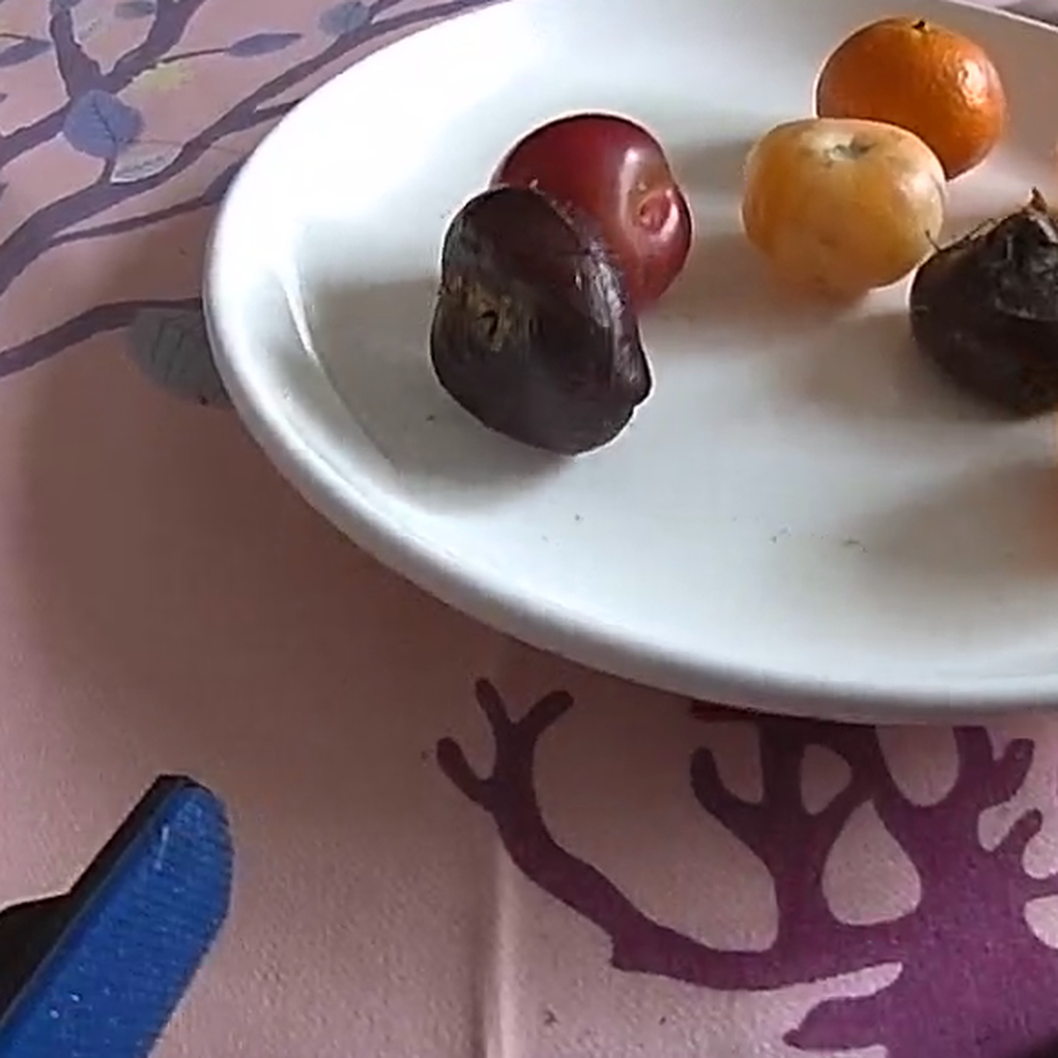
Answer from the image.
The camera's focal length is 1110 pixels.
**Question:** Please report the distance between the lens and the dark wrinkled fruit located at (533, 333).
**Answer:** 17.2 cm

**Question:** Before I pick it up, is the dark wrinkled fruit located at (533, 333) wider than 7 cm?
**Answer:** No

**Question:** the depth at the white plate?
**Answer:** 18.5 cm

